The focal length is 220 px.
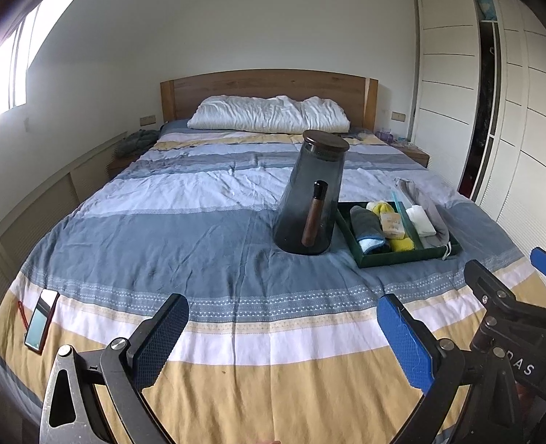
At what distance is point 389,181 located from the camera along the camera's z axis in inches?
30.30

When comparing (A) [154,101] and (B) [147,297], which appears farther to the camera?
(A) [154,101]

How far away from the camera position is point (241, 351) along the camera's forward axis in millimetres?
273

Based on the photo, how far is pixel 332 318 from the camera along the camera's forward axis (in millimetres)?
313

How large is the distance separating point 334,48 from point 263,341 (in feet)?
6.63

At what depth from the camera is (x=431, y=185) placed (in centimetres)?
74.9

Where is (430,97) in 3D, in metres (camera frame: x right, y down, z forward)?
(1.367, -1.130, 1.396)

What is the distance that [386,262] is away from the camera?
406 mm

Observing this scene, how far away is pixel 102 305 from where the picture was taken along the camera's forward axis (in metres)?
0.31

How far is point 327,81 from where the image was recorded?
1.51 m

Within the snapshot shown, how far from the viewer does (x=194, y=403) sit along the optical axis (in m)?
0.20

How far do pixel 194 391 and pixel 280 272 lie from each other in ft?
0.82

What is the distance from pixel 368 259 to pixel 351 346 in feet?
0.59

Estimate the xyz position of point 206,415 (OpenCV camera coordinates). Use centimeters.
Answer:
(-8.5, 23.5, 19.0)

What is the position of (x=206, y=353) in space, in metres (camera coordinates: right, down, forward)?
(-0.095, 0.183, 0.268)

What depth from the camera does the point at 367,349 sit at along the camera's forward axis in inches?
10.42

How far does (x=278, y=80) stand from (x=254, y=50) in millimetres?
334

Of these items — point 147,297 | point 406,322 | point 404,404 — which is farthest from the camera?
point 147,297

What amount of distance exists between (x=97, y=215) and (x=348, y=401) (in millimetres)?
816

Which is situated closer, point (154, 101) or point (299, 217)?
point (299, 217)

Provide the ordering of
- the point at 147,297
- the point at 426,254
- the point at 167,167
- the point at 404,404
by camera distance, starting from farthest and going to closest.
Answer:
1. the point at 167,167
2. the point at 426,254
3. the point at 147,297
4. the point at 404,404

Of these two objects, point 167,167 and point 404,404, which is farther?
point 167,167

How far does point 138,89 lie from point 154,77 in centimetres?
18.0
